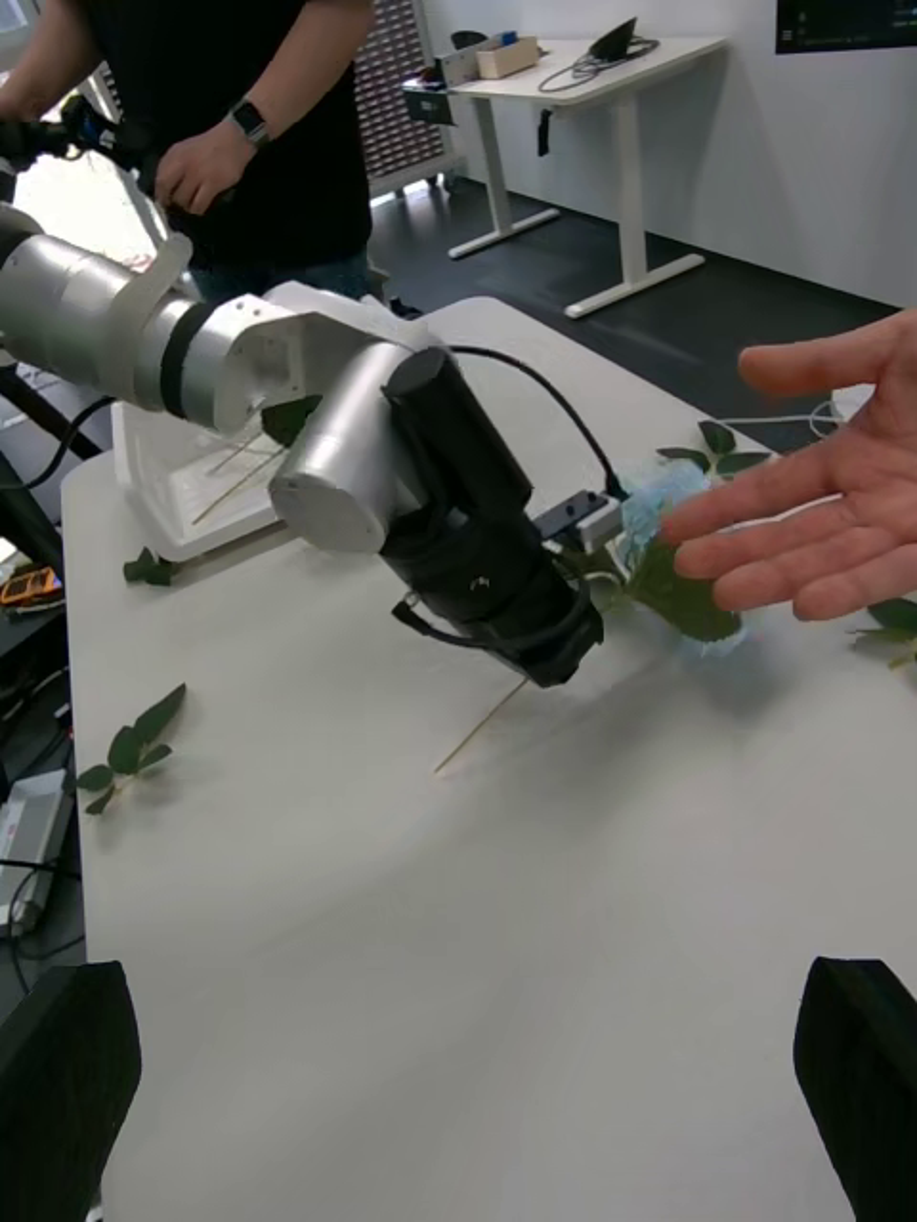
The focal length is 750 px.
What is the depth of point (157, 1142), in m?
0.426
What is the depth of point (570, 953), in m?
0.448
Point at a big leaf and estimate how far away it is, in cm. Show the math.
Location: (148, 728)
Edges: (138, 738), (186, 689)
Apparent size = √((186 − 138)² + (738 − 689)²) = 69 px
Physical size ≈ 6.0 cm
Distance from the camera = focal length × physical size / apparent size = 750 × 6.0 / 69 = 65.2 cm
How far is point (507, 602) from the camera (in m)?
0.454
